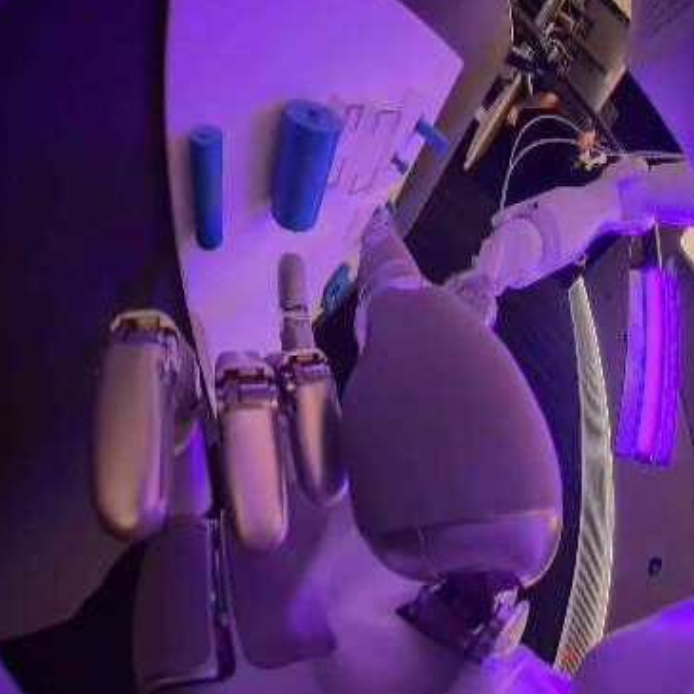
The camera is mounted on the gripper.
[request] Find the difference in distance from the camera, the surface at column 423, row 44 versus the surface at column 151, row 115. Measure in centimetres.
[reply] 9.1
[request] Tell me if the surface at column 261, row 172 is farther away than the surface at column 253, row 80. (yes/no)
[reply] yes
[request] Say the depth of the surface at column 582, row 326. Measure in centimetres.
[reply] 200.2
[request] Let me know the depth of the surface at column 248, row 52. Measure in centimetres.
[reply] 7.4
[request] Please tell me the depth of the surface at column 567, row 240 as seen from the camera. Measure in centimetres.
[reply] 31.7
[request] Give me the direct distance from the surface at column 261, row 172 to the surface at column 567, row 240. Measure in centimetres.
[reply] 46.3
